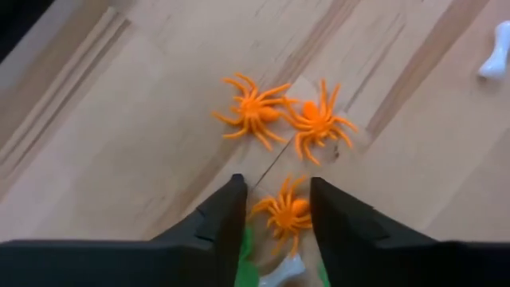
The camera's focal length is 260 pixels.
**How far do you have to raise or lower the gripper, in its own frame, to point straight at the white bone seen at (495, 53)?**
55 mm up

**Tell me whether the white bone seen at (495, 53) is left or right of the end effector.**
right

